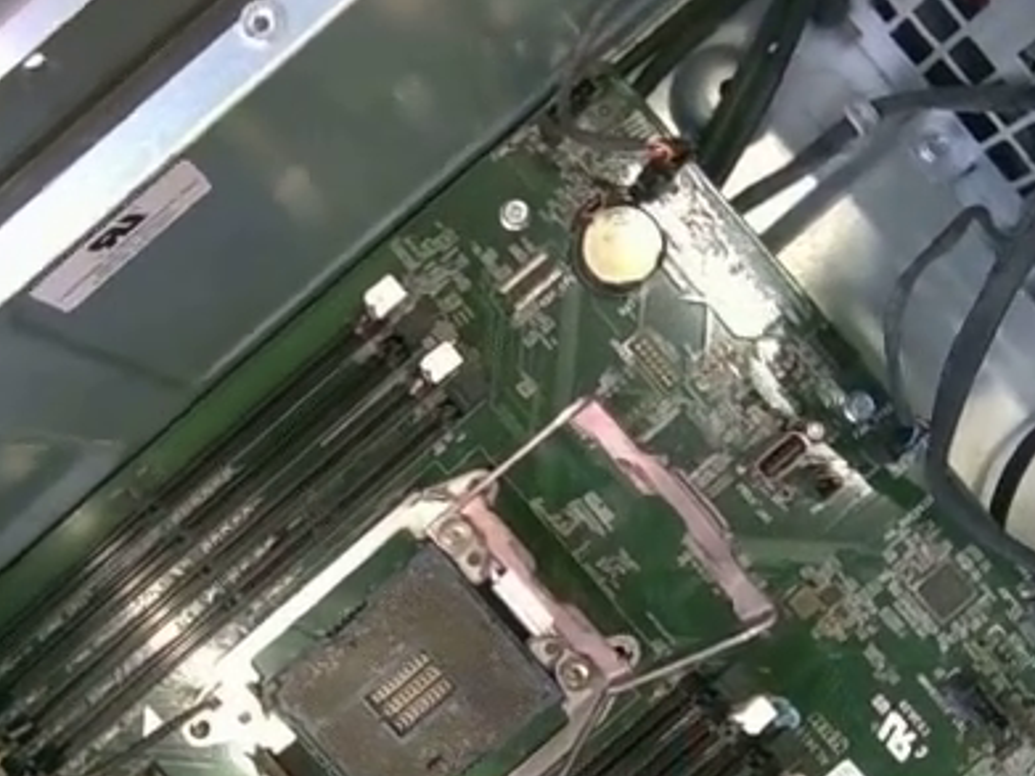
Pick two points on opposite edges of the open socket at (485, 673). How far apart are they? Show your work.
True size: about 7.7 cm
Endpoints: (381, 520), (550, 769)
Apparent size = sqrt((550 - 381)^2 + (769 - 520)^2) = 301 px
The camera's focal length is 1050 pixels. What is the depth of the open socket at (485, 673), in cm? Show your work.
Depth = focal length * true size / apparent size = 1050 * 7.7 / 301 = 26.9 cm
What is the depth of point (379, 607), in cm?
26.5
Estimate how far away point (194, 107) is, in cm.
11.7
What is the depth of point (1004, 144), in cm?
26.6
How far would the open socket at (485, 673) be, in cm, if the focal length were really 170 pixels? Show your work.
Depth = focal length * true size / apparent size = 170 * 7.7 / 301 = 4.3 cm
